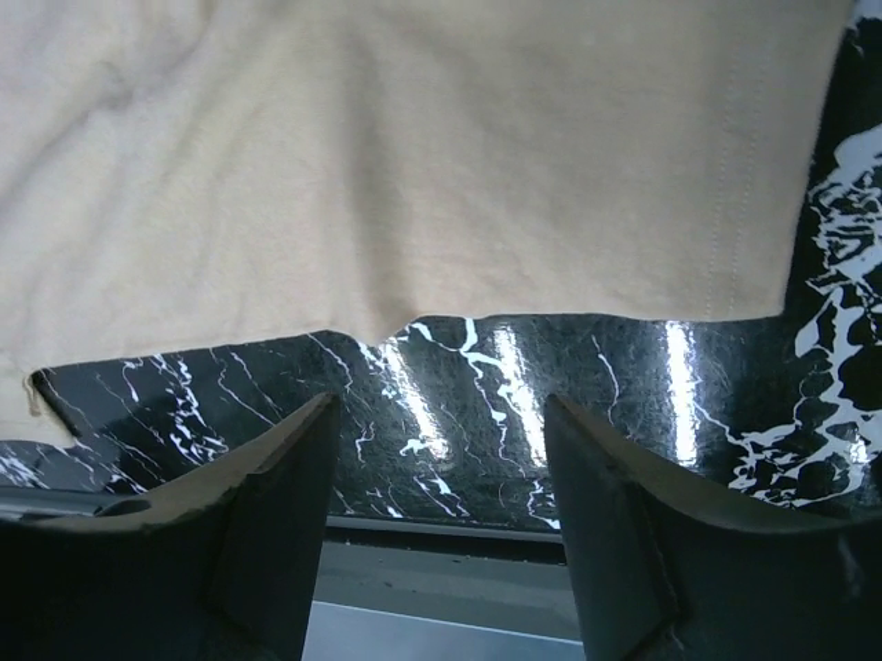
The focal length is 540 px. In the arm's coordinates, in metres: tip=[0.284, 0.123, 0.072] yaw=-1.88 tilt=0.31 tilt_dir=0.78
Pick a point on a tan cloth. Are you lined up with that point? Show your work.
Tan cloth: pixel (230, 171)
Where the gripper would land: (489, 274)
Error right in the image ≈ -0.095 m
Error up in the image ≈ 0.031 m
Image right, in the arm's axes = (cos(yaw), sin(yaw)) = (cos(-1.88), sin(-1.88)) = (-0.304, -0.953)
Image up, in the arm's axes = (-sin(yaw), cos(yaw)) = (0.953, -0.304)
Move = error right · image right + error up · image up = -0.095 · (-0.304, -0.953) + 0.031 · (0.953, -0.304) = (0.058, 0.081) m
New position = tip + move = (0.284, 0.123) + (0.058, 0.081) = (0.342, 0.204) m
Length of the move = √(0.058² + 0.081²) = 0.100 m
Lined up (within 0.02 m)? 0.100 ≥ 0.02, so no
